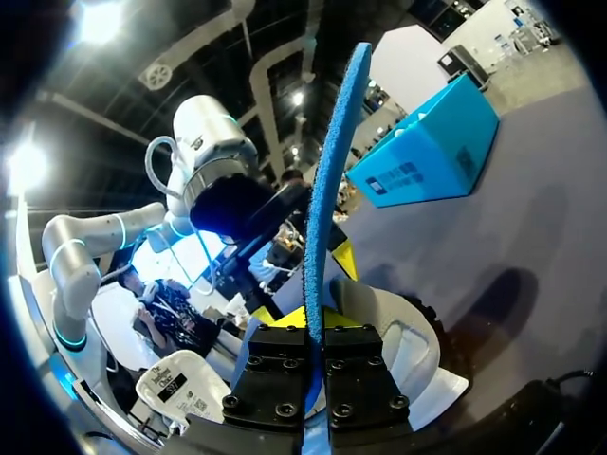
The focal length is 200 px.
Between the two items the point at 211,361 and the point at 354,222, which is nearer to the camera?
the point at 354,222

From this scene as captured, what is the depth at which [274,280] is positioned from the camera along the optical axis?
3.139 m

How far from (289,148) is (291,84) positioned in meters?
2.535

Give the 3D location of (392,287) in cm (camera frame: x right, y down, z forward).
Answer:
(10.8, 7.8, 26.4)

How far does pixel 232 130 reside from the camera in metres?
0.213

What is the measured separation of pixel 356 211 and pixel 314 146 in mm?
7353

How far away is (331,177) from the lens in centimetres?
7.1

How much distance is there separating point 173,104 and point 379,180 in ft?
17.995

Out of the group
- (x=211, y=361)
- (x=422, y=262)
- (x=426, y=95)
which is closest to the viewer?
(x=422, y=262)

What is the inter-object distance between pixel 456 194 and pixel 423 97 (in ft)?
19.121

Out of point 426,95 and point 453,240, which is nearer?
point 453,240

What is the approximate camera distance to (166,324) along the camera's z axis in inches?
43.24

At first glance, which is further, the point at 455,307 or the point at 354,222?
the point at 354,222

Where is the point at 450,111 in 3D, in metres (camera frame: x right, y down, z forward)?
(0.224, -0.205, 0.233)

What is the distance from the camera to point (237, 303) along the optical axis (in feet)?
13.047

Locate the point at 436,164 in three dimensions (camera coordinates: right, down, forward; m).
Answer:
(0.190, -0.109, 0.263)

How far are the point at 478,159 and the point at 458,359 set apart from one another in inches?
12.57

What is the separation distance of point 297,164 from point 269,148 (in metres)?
1.260

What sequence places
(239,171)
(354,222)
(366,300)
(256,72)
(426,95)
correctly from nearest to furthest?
(366,300) < (239,171) < (354,222) < (426,95) < (256,72)

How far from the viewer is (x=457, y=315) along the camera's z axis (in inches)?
5.61

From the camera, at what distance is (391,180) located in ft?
1.351

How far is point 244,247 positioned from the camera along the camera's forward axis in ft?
0.676

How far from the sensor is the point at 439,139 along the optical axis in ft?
0.756
